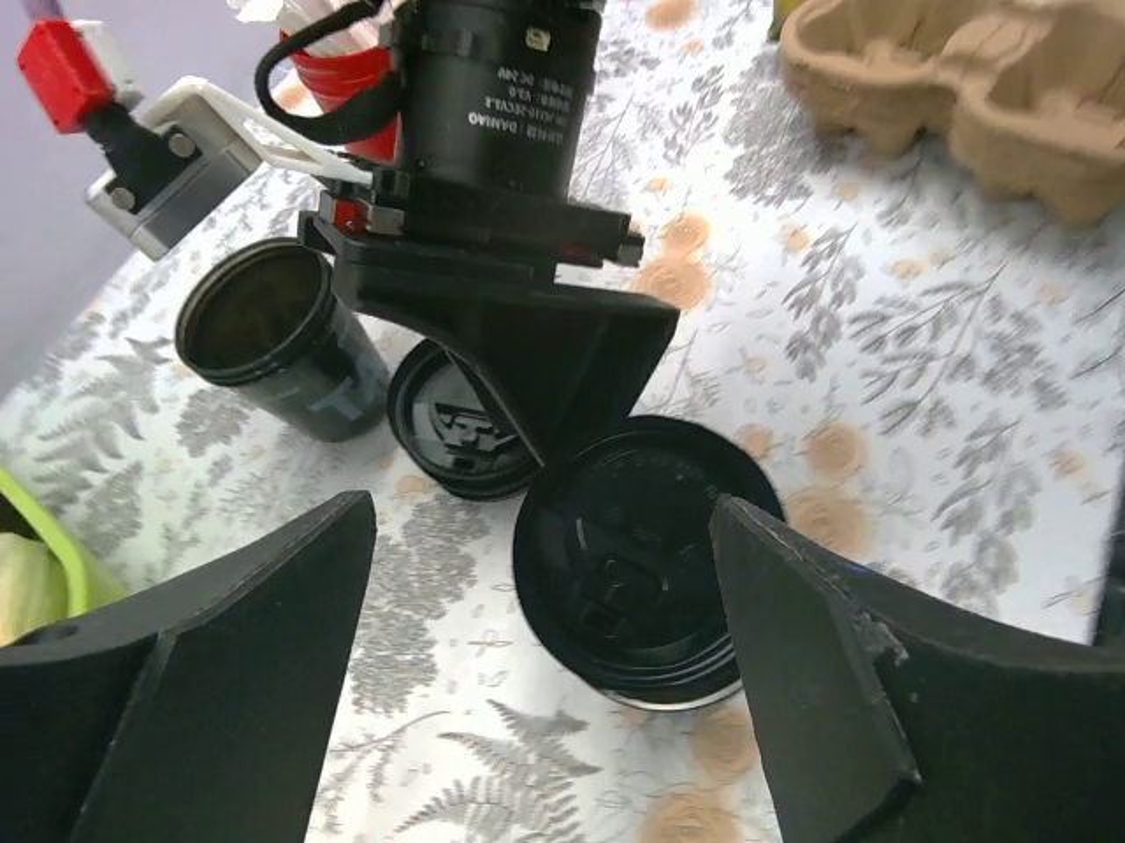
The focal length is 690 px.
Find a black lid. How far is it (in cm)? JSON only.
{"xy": [610, 554], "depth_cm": 23.8}
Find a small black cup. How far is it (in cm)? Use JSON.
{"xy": [283, 359], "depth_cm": 33.3}
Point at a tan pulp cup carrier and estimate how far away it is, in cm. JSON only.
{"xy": [1016, 79], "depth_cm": 35.0}
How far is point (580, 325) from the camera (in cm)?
20.8
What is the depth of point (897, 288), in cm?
37.4
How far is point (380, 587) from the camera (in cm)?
37.2
